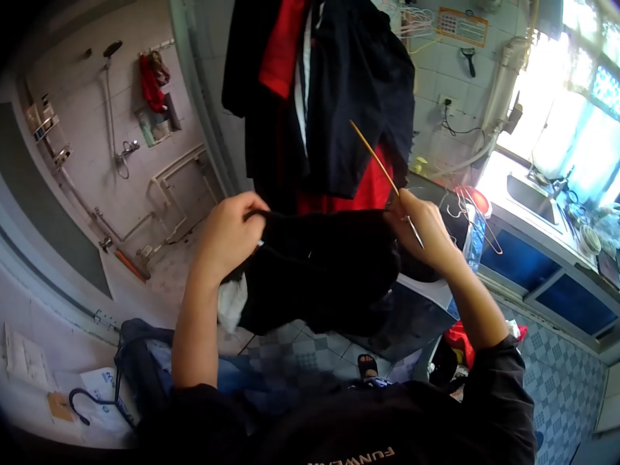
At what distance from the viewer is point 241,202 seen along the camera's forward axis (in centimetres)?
27.8

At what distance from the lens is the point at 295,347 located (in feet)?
4.261

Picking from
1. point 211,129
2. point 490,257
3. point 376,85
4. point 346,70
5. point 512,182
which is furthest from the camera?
point 490,257

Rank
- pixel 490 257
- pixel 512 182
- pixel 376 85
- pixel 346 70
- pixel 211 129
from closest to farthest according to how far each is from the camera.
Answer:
1. pixel 346 70
2. pixel 376 85
3. pixel 211 129
4. pixel 512 182
5. pixel 490 257

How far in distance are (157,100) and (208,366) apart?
1712 millimetres

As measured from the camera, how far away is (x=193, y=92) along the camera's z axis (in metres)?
0.452

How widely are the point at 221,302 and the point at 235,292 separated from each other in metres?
0.025

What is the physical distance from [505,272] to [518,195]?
0.553m

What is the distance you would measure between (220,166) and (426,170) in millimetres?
932

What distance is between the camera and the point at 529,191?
3.283 feet

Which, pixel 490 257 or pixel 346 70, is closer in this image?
pixel 346 70

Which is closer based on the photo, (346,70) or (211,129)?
(346,70)

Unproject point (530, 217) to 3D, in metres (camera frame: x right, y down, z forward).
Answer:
(1.257, -0.100, 0.931)

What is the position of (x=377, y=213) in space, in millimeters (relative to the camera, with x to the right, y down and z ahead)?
(97, -27, 339)

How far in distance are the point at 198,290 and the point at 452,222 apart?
81.9cm

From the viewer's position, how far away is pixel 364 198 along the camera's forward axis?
51.6 centimetres

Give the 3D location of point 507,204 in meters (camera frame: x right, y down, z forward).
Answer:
(1.097, -0.165, 0.987)

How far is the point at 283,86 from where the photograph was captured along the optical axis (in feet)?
0.996

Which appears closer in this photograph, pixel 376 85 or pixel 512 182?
pixel 376 85

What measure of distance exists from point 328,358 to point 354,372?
17.6cm

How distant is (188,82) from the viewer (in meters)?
0.430

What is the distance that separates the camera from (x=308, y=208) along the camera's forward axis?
19.75 inches

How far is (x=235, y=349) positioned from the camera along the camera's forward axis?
1.347m
